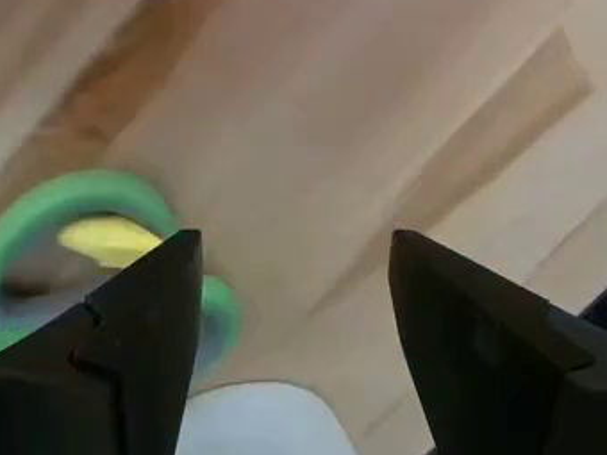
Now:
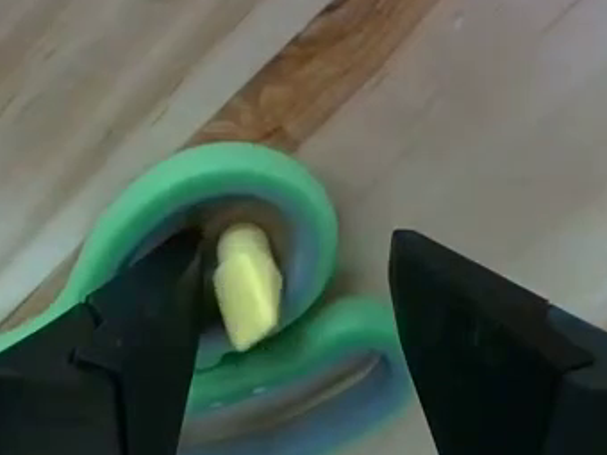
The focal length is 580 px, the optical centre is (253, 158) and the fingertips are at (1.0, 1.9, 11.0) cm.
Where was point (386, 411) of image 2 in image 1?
[216, 356]
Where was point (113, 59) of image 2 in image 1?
out of view
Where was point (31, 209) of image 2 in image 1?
out of view
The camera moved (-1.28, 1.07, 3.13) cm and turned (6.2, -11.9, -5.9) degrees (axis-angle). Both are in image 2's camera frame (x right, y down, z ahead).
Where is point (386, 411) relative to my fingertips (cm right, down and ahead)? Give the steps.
Match in image 1: (216, 356)
Lens distortion: small
Corrected for the turn = (216, 356) rotated by (-6.2, 11.9, 5.9) degrees = (313, 431)
Shift in x = 313 - 386 = -73 px
Pixels from centre = 313 - 253 = 60 px
Depth = (focal length · move right - pixels from centre · move ahead) / shift = (580 · (-1.28) - 60 · 3.13) / (-73) = (-742.4 - 187.8) / (-73) = -930.2 / (-73) = 12.7 cm
Right of the camera = (x - centre x) · depth / focal length = (386 - 253) · 12.7 / 580 = 2.9 cm
Down from the camera = (y - centre y) · depth / focal length = (411 - 158) · 12.7 / 580 = 5.5 cm
From the fingertips = (right, down, depth) - fingertips = (2.9, 5.5, 12.7) - (1.0, 1.9, 11.0) = (1.9, 3.6, 1.7) cm
Between the fingers? no
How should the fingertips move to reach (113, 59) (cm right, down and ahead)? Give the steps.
Match in image 1: out of view, so can't triangulate
Estimated depth ≈ 9.8 cm
Right of the camera = (x - centre x) · depth / focal length = (113 - 253) · 9.8 / 580 = -2.4 cm
Down from the camera = (y - centre y) · depth / focal length = (59 - 158) · 9.8 / 580 = -1.7 cm
From the fingertips = (right, down, depth) - fingertips = (-2.4, -1.7, 9.8) - (1.0, 1.9, 11.0) = (-3.4, -3.6, -1.2) cm
Between the fingers? no
